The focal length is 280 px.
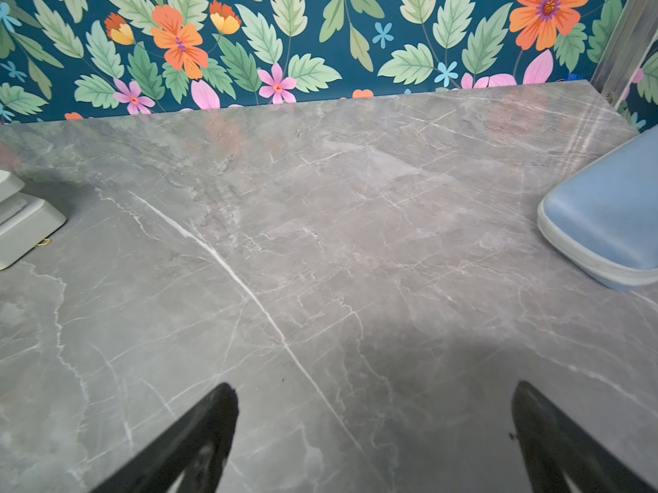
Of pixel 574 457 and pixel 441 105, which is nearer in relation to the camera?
pixel 574 457

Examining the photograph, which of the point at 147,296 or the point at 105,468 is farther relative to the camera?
the point at 147,296

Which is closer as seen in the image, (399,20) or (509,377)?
(509,377)

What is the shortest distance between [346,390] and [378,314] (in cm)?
4.9

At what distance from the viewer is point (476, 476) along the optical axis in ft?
0.421

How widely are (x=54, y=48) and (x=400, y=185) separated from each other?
1.753 feet

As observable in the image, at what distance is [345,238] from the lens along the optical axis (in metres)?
0.235

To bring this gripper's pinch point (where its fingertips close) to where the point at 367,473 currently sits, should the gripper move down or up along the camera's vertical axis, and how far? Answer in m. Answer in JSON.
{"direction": "down", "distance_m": 0.059}

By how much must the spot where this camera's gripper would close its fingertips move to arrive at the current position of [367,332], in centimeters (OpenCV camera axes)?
(1.3, 0.6, 8.9)

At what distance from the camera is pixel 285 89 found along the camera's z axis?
15.92 inches

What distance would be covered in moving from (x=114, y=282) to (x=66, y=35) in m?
0.386

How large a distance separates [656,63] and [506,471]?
0.404 m

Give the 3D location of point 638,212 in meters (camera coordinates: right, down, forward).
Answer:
(0.190, -0.020, 0.143)

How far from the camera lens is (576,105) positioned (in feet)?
0.931

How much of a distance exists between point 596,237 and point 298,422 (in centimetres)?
20.6

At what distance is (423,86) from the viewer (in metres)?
0.356

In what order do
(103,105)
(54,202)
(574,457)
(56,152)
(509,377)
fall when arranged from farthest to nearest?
(103,105) > (56,152) > (54,202) > (509,377) > (574,457)

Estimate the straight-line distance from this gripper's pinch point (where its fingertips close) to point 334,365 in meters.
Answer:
0.085

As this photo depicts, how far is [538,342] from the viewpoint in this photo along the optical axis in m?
0.153

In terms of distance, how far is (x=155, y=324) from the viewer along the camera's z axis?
0.227 meters

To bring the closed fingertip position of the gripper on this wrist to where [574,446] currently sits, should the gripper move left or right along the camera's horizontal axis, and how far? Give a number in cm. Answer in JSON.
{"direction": "right", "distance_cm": 4.5}

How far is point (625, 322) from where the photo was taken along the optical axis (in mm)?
146

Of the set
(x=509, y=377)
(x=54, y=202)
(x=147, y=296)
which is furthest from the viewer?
(x=54, y=202)

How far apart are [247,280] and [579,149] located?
33.2 cm

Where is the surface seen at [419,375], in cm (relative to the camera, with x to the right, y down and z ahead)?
(5.5, 7.2, 16.1)

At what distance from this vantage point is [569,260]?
0.581 feet

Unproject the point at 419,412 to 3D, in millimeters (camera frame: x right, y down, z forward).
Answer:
(51, 86, 150)
